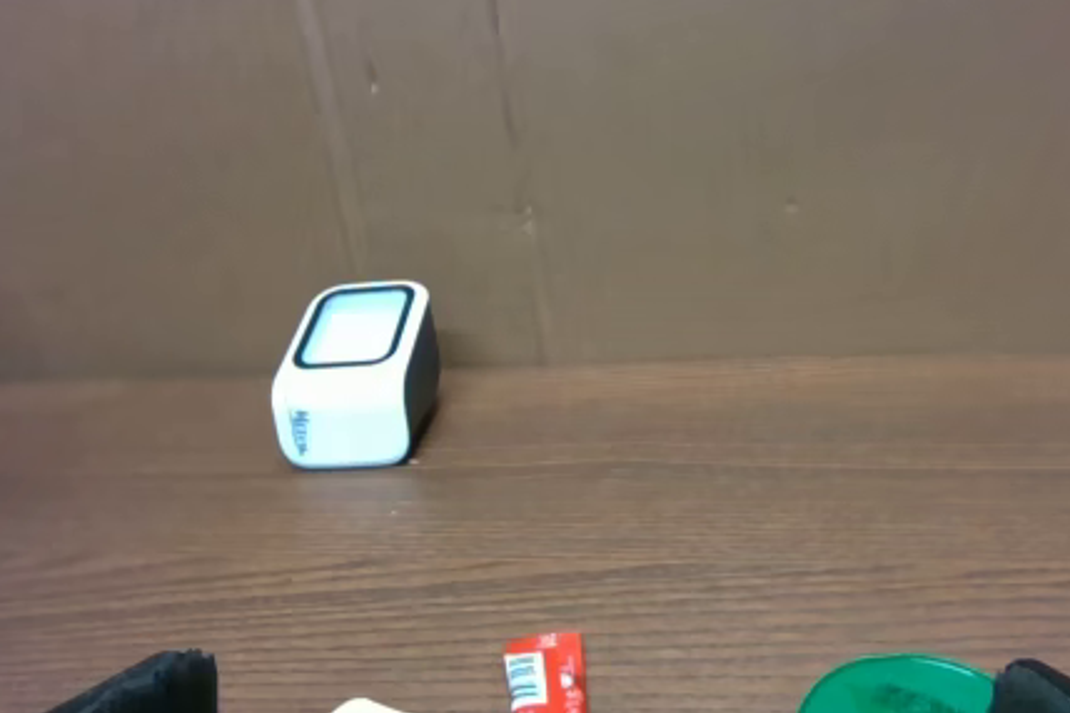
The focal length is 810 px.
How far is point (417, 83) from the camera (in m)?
0.579
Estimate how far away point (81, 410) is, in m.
0.673
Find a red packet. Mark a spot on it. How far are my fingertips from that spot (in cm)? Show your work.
Where the fingertips would meet: at (602, 697), depth: about 9.5 cm
Red packet: at (547, 674), depth: about 33.6 cm
Forward = object depth - fingertip depth = 33.6 - 9.5 = 24.1 cm
Right of the fingertips: about -2.3 cm
Down from the fingertips: about 7.9 cm
Straight-line distance = sqrt(forward^2 + right^2 + down^2) = sqrt(24.1^2 + (-2.3)^2 + 7.9^2) = 25.5 cm
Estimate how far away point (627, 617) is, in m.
0.373
